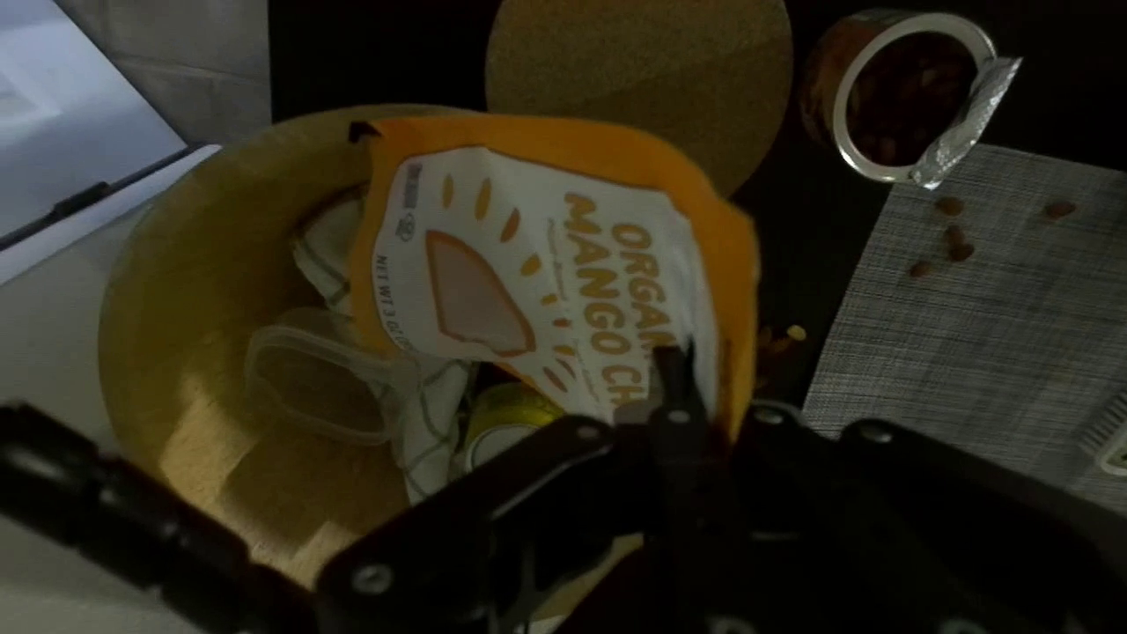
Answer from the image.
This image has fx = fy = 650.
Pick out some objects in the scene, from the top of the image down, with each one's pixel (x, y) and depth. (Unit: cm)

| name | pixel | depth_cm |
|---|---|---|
| round cork mat | [710, 78] | 38.8 |
| open can of nuts | [881, 88] | 36.9 |
| round cork mat | [210, 264] | 30.6 |
| gray woven placemat | [983, 313] | 47.6 |
| clear plastic container | [309, 368] | 36.8 |
| yellow can | [503, 415] | 32.1 |
| white striped cloth | [428, 438] | 35.7 |

